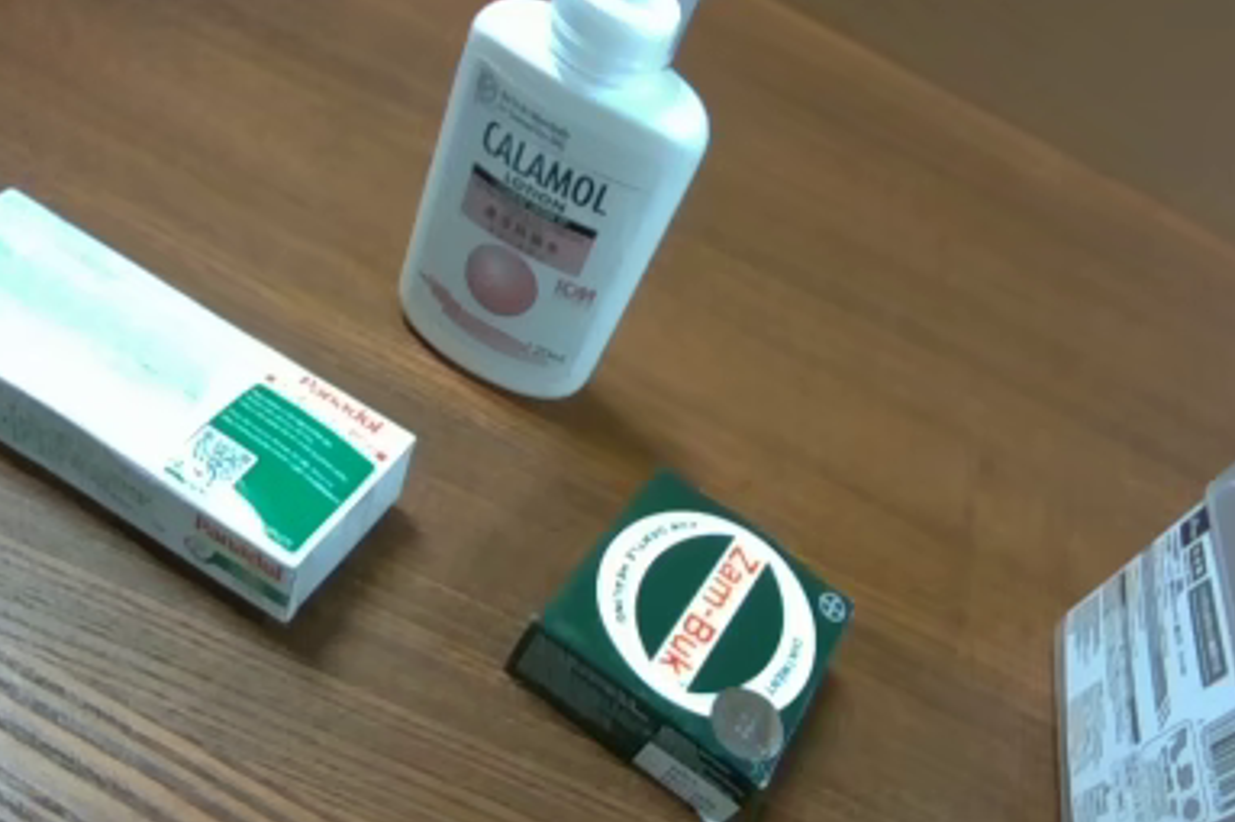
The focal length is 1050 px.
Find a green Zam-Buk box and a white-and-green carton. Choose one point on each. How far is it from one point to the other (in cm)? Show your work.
Green Zam-Buk box: pixel (678, 646), depth ~ 24.0 cm
White-and-green carton: pixel (11, 317), depth ~ 23.2 cm
Offset across the image ~ 16.7 cm
Depth offset = 24.0 - 23.2 = 0.8 cm
Distance = sqrt(offset across the image**2 + depth offset**2) = sqrt(16.7**2 + 0.8**2) = 16.7 cm
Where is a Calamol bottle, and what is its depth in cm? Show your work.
Pixel: (578, 124)
Opposite edges: (444, 131), (680, 198)
Size in pixels = sqrt((680 - 444)**2 + (198 - 131)**2) = 245 px
Real size ~ 6.1 cm
Depth = focal length * real size / size in pixels = 1050 * 6.1 / 245 = 26.1 cm
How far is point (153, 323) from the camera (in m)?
0.242
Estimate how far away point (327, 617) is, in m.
0.243
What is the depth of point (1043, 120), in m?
0.547
